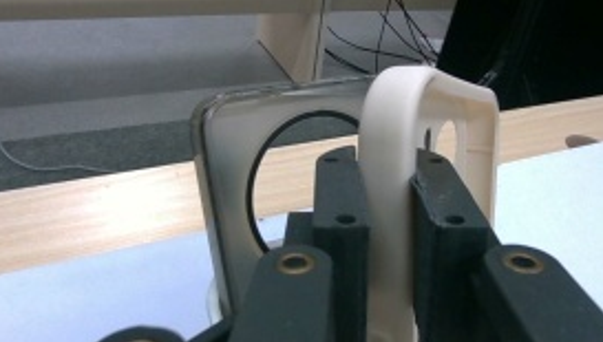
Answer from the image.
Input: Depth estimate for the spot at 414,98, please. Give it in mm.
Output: The spot at 414,98 appears at a camera distance of 98 mm.
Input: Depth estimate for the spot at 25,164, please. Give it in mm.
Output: The spot at 25,164 appears at a camera distance of 1373 mm.
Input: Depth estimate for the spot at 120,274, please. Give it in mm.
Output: The spot at 120,274 appears at a camera distance of 265 mm.
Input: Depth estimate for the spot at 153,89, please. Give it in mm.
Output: The spot at 153,89 appears at a camera distance of 1767 mm.
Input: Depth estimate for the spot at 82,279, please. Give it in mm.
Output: The spot at 82,279 appears at a camera distance of 263 mm.
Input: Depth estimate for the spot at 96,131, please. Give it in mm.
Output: The spot at 96,131 appears at a camera distance of 1529 mm.
